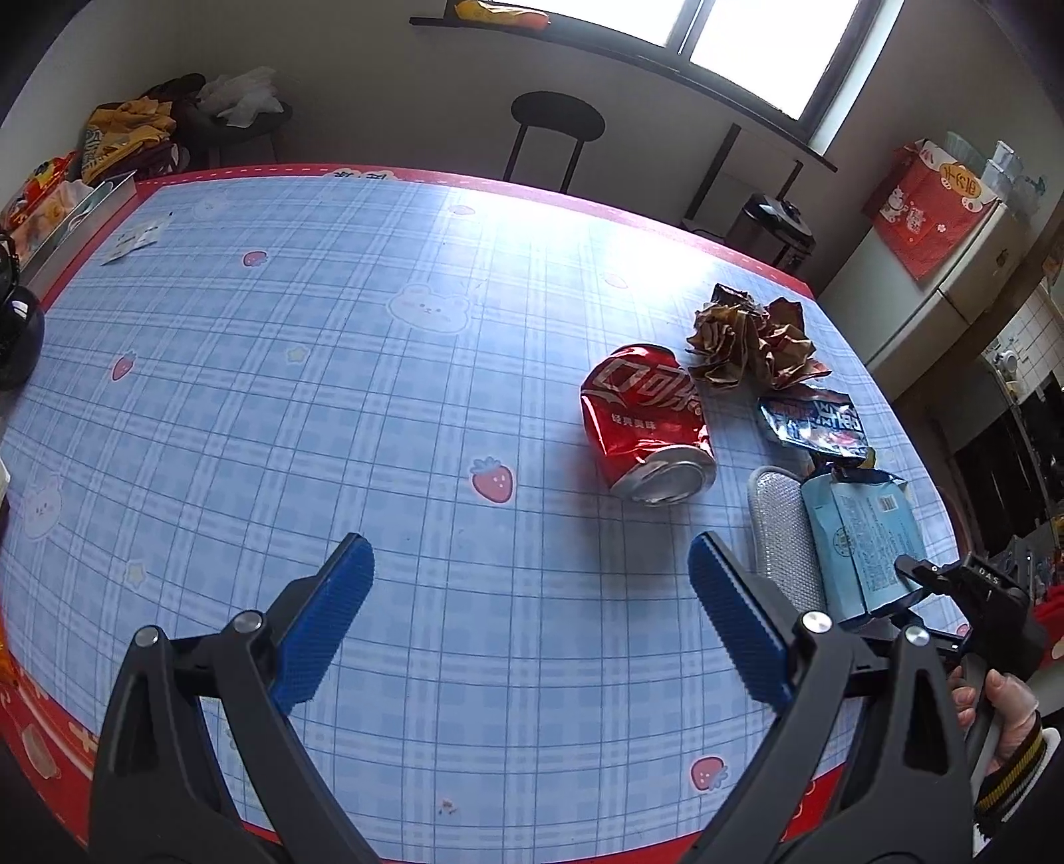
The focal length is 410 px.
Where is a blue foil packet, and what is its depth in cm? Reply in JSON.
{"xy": [812, 419], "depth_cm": 32.1}
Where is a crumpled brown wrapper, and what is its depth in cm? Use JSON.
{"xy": [745, 346], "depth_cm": 30.8}
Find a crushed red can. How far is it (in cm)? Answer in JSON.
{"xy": [642, 419], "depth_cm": 26.7}
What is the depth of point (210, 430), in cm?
21.0
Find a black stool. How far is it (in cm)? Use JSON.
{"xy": [556, 127], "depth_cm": 86.8}
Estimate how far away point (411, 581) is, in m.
0.202
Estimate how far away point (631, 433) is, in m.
0.255
